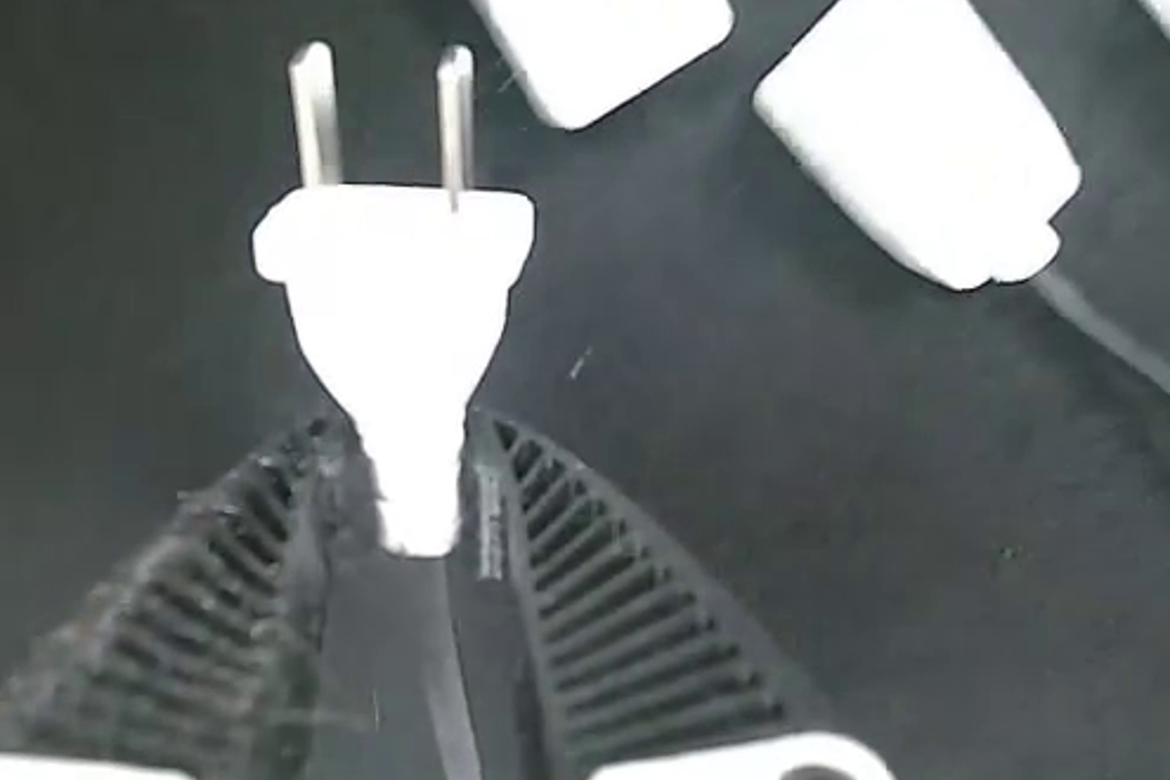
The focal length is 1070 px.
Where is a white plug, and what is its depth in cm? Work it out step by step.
Location: (901, 105)
Edge pixels: (826, 17), (1050, 260)
Size in pixels = sqrt((1050 - 826)^2 + (260 - 17)^2) = 330 px
Physical size ≈ 5.7 cm
Distance from the camera = focal length * physical size / size in pixels = 1070 * 5.7 / 330 = 18.5 cm
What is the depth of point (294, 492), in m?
0.11
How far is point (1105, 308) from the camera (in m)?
0.21
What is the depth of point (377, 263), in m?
0.10
